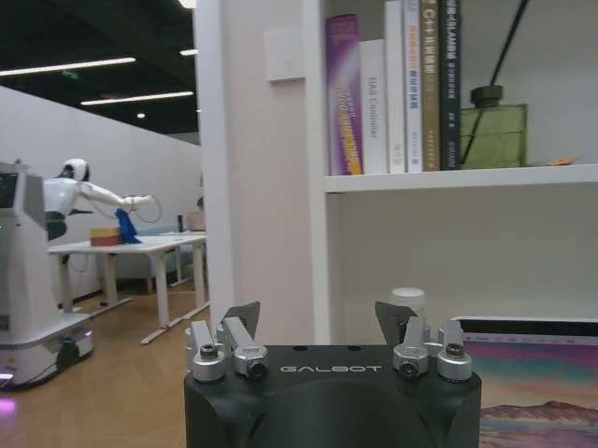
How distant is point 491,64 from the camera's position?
59.7cm

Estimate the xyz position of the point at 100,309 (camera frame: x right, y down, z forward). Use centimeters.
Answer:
(-192.3, 78.7, 356.7)

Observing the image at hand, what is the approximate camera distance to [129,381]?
2197 mm

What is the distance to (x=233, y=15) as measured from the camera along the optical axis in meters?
0.680

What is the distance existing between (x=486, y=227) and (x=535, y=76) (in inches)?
9.96

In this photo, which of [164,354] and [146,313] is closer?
[164,354]

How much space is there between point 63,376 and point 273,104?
7.983 ft

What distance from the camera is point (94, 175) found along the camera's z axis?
13.774 ft

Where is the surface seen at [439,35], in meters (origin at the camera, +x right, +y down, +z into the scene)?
(0.168, -0.231, 0.436)

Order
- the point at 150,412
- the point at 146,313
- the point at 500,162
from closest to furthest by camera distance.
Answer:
the point at 500,162, the point at 150,412, the point at 146,313

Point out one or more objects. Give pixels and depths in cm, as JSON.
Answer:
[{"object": "books", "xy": [391, 90], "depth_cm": 45.1}]

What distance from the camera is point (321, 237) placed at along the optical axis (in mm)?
427

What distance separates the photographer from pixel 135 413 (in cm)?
184.7

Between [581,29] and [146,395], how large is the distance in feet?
7.553

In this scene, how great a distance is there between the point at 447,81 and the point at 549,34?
0.290 metres

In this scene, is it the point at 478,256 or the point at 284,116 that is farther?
the point at 284,116

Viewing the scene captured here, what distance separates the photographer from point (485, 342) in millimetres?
307

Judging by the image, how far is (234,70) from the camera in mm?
688
